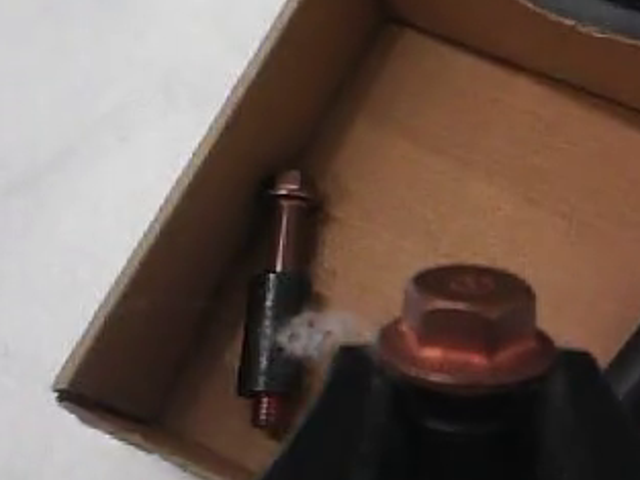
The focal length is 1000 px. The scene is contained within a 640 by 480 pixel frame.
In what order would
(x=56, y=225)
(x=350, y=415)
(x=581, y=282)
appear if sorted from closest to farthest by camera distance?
(x=350, y=415) < (x=581, y=282) < (x=56, y=225)

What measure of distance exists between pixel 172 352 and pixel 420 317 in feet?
0.633

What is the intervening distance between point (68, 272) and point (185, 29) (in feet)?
0.293

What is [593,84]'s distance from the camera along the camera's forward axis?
11.77 inches

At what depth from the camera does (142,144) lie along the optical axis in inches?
13.34

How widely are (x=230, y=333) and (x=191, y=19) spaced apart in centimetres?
11.2

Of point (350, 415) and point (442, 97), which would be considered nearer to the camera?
point (350, 415)

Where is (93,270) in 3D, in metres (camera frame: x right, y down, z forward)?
(-0.068, 0.009, 0.327)

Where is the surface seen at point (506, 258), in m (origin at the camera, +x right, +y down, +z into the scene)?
(0.054, 0.006, 0.296)

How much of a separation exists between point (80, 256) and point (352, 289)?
8.7 centimetres

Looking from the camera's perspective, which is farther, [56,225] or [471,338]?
[56,225]

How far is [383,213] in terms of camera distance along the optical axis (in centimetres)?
31.0

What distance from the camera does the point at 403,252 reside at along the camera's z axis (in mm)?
304

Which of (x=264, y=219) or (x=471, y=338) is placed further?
(x=264, y=219)

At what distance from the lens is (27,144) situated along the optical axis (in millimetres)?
348

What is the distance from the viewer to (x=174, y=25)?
352 mm

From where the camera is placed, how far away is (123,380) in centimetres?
28.2

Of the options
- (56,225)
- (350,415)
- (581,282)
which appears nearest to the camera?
(350,415)

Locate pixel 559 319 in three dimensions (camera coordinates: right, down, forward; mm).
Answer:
(68, 23, 287)

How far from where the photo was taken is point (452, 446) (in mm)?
108

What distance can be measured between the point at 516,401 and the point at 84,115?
266 mm

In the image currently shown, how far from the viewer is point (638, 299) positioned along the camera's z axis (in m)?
0.283

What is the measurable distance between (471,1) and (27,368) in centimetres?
17.0
